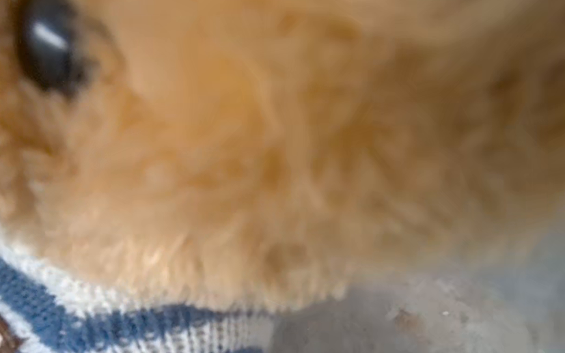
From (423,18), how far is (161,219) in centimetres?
3.5

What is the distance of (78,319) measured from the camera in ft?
0.244

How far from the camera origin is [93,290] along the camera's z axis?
7.4 centimetres

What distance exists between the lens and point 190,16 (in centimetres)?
5.4

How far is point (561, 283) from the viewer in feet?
0.584

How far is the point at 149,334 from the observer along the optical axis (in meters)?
0.074

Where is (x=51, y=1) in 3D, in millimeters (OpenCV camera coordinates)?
(-29, -20, 57)

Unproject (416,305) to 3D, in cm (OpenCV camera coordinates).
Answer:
(4.6, 4.5, 17.9)

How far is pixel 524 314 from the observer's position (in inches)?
6.86

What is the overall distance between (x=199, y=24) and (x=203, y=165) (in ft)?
0.048

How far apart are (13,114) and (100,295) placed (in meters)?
0.032

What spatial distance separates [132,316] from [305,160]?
0.040m

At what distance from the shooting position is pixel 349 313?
0.180 meters

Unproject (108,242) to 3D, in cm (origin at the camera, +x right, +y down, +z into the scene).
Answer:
(-2.5, 0.9, 6.4)

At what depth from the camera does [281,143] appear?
0.187ft

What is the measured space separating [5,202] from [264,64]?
0.040 metres

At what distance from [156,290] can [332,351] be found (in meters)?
0.121

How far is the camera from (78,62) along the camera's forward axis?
0.058m
